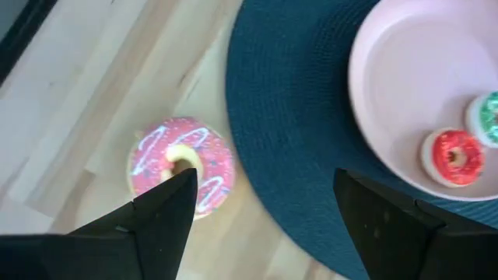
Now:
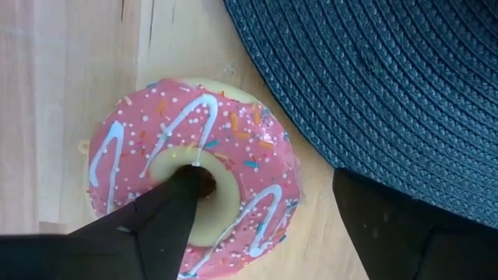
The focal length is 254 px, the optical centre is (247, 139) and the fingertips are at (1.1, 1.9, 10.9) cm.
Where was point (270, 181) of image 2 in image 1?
[218, 174]
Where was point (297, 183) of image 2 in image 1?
[231, 182]
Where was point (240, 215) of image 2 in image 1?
[200, 185]
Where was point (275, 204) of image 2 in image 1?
[217, 186]
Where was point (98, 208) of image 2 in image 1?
[136, 160]
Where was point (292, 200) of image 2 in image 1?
[227, 189]
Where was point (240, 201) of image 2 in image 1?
[202, 178]
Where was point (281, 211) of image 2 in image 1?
[219, 190]
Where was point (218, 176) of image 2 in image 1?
[197, 164]
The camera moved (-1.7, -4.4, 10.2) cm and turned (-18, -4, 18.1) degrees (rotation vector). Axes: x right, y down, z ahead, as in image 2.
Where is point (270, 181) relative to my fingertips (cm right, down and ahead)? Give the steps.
Match in image 1: (218, 174)
Lens distortion: small
Corrected for the turn = (218, 174) rotated by (18, 4, -18.1) degrees = (235, 99)
Disparity in y = 99 - 181 = -82 px
Pixels from centre = 99 - 139 = -40 px
Depth = (focal length * move down - pixels from centre * move ahead) / disparity = (254 * (-4.4) - (-40) * 10.2) / (-82) = (-1117.6 - (-408)) / (-82) = -709.6 / (-82) = 8.7 cm
Right of the camera = (x - centre x) * depth / focal length = (270 - 247) * 8.7 / 254 = 0.8 cm
Down from the camera = (y - centre y) * depth / focal length = (181 - 139) * 8.7 / 254 = 1.4 cm
From the fingertips = (right, down, depth) - fingertips = (0.8, 1.4, 8.7) - (1.1, 1.9, 10.9) = (-0.3, -0.5, -2.2) cm
Would closing now pinch that exact spot? maybe
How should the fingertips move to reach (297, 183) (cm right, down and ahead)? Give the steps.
Match in image 1: (231, 182)
Lens distortion: small
Corrected for the turn = (231, 182) rotated by (18, 4, -18.1) degrees = (250, 103)
Disparity in y = 103 - 183 = -80 px
Pixels from centre = 103 - 139 = -36 px
Depth = (focal length * move down - pixels from centre * move ahead) / disparity = (254 * (-4.4) - (-36) * 10.2) / (-80) = (-1117.6 - (-367.2)) / (-80) = -750.4 / (-80) = 9.4 cm
Right of the camera = (x - centre x) * depth / focal length = (297 - 247) * 9.4 / 254 = 1.9 cm
Down from the camera = (y - centre y) * depth / focal length = (183 - 139) * 9.4 / 254 = 1.6 cm
From the fingertips = (right, down, depth) - fingertips = (1.9, 1.6, 9.4) - (1.1, 1.9, 10.9) = (0.8, -0.3, -1.5) cm
Would closing now pinch that exact spot? yes
